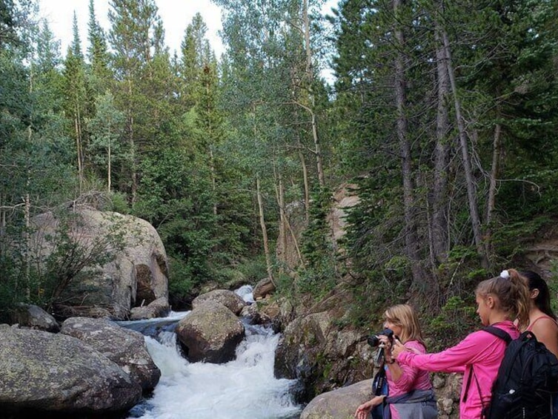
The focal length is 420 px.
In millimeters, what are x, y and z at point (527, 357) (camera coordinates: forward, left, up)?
(2018, -1224, -725)

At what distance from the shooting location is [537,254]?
654 cm

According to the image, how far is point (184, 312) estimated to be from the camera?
17.1 metres

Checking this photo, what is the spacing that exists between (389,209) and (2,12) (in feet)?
33.2

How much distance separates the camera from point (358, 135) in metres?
8.33

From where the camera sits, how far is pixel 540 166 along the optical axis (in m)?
6.20

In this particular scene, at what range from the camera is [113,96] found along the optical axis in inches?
903

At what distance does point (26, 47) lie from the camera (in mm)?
10061

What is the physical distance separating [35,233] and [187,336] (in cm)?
707

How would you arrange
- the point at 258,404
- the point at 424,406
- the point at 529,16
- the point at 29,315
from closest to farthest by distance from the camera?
1. the point at 424,406
2. the point at 529,16
3. the point at 258,404
4. the point at 29,315

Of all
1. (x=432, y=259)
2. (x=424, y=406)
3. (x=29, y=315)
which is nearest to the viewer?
(x=424, y=406)

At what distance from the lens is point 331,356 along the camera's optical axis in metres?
7.82

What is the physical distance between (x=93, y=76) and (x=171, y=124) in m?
5.03

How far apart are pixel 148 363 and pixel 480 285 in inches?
309

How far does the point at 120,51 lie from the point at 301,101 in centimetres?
1484

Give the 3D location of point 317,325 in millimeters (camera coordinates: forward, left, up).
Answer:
(8731, -811, -2439)

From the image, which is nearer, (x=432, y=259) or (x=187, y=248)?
(x=432, y=259)

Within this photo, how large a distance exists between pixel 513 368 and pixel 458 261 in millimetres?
4252

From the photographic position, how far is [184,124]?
26708 millimetres

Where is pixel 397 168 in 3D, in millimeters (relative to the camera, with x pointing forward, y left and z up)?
(8141, -2333, 802)

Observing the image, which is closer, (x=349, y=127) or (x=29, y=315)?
(x=349, y=127)

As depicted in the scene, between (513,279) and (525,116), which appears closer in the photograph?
(513,279)

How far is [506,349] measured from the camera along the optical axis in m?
2.12
